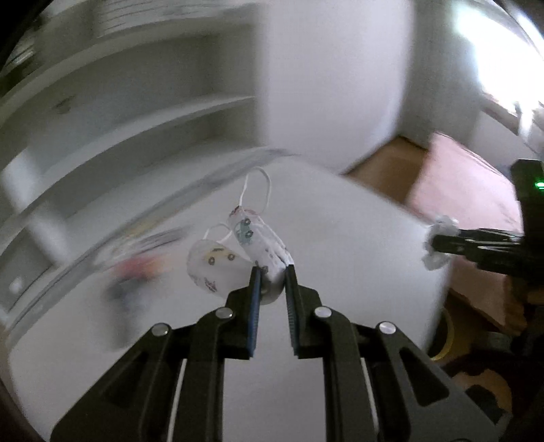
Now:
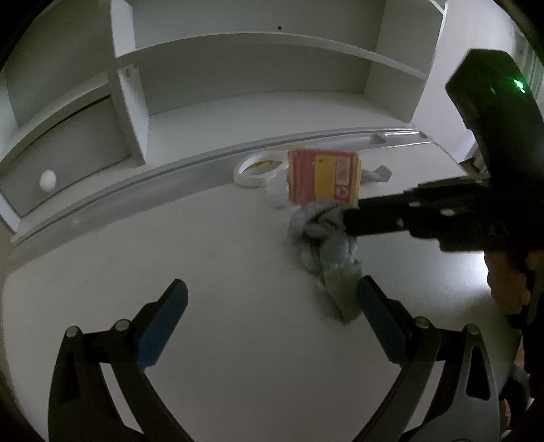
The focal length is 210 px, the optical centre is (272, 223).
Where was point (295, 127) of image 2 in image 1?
[143, 210]
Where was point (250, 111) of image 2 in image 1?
[118, 205]
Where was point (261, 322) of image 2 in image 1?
[116, 347]
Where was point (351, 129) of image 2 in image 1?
[187, 191]
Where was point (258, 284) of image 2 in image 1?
[114, 327]
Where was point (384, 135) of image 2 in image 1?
[220, 181]
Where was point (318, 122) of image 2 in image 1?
[161, 196]
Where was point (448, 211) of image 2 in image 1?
moved
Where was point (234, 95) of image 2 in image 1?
[112, 190]
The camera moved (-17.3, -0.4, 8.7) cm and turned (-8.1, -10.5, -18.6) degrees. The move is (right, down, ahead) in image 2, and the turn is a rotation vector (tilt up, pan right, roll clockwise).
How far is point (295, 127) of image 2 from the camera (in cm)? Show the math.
Match in image 1: (143, 210)
Lens distortion: too large to triangulate
Estimated depth ≈ 25.7 cm
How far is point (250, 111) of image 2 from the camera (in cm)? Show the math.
Match in image 1: (118, 205)
Lens distortion: too large to triangulate
Estimated depth ≈ 27.5 cm
